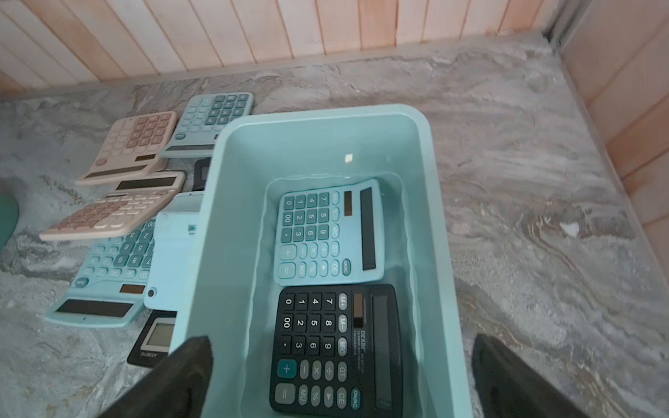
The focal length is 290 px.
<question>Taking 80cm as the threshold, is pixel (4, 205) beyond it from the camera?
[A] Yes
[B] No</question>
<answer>B</answer>
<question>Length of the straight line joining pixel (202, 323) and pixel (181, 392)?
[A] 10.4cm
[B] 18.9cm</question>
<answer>B</answer>
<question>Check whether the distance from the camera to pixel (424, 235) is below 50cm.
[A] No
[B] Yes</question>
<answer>B</answer>
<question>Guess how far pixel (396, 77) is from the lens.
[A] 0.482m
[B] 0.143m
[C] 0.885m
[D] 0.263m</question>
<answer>A</answer>
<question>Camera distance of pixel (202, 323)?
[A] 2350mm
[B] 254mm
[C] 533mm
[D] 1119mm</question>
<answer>B</answer>
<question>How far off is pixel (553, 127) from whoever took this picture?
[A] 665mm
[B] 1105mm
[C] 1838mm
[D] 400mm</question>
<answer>D</answer>
